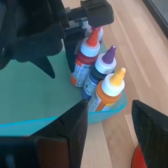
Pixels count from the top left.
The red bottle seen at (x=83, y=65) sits 139 mm from the gripper's fingertips.
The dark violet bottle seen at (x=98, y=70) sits 114 mm from the gripper's fingertips.
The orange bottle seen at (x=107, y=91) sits 87 mm from the gripper's fingertips.
